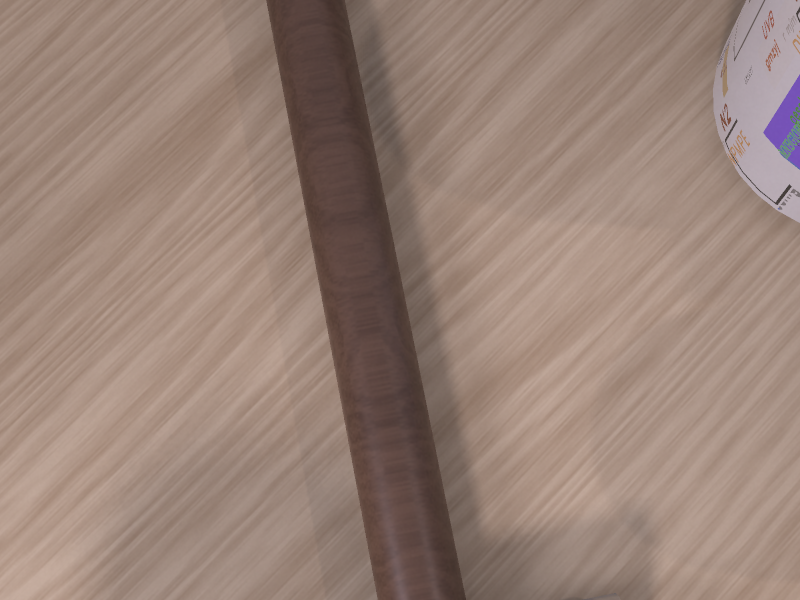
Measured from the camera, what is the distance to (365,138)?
415 mm

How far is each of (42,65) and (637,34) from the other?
0.198 m

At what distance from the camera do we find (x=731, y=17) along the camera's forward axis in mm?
444

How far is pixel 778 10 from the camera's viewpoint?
1.150 feet

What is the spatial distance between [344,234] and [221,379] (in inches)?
2.41

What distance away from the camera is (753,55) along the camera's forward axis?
0.378 metres

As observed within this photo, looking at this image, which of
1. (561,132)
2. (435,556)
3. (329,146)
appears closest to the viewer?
(435,556)

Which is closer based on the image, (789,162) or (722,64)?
(789,162)

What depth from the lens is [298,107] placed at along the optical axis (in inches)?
16.38

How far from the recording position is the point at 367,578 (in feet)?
1.317

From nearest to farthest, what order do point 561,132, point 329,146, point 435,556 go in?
point 435,556
point 329,146
point 561,132

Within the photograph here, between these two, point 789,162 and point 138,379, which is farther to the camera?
point 138,379

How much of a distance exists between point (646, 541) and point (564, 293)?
0.080 m

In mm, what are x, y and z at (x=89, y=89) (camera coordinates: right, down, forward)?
(-103, -70, 444)

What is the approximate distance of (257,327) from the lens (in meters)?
0.422

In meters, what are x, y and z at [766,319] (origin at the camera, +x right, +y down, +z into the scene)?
(0.114, 0.006, 0.418)

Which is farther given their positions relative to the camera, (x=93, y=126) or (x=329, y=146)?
(x=93, y=126)

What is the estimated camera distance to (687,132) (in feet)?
1.425

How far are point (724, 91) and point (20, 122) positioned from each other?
0.743 feet

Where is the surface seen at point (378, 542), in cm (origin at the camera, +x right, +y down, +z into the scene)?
(-0.6, 6.9, 38.3)

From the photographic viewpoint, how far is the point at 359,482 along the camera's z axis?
0.390 metres

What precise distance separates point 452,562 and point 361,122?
0.449 ft

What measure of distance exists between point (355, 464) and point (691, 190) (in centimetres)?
14.0
